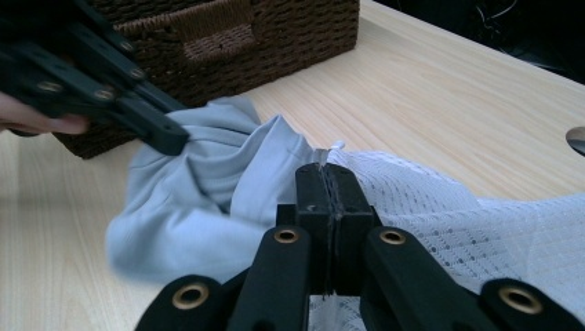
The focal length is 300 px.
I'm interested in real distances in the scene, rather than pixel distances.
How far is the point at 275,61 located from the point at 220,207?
0.789 ft

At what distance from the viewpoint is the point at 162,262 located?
16.8cm

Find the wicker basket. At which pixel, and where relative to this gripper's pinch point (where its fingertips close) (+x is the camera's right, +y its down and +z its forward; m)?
(276, 42), offset (-0.027, -0.151, 0.239)

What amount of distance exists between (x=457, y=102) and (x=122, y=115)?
0.326 meters

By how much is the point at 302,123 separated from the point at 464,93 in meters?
0.188

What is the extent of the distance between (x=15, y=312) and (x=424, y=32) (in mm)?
544

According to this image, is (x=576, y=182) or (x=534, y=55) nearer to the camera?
(x=576, y=182)

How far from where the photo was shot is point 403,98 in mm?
343

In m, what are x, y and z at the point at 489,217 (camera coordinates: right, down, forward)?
(0.124, 0.033, 0.187)

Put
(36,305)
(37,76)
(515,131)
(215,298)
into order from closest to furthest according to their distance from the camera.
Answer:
1. (215,298)
2. (37,76)
3. (36,305)
4. (515,131)

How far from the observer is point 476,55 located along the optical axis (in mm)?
385

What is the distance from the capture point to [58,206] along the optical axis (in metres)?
0.287

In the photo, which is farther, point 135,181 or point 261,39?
point 261,39

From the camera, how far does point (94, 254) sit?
0.250m

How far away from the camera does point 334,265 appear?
0.082 m

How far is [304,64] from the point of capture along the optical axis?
0.393 m

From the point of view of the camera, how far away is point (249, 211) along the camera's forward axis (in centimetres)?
17.0

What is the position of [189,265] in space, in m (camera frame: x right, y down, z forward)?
(-0.056, 0.055, 0.164)
